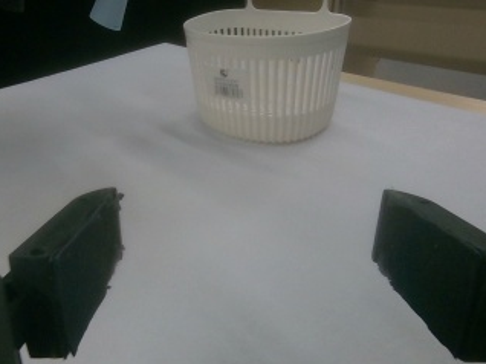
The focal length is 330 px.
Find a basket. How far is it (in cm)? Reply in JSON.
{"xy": [265, 54], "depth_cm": 27.8}
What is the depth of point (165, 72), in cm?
52.9
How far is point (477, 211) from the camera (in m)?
0.238
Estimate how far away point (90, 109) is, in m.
0.430
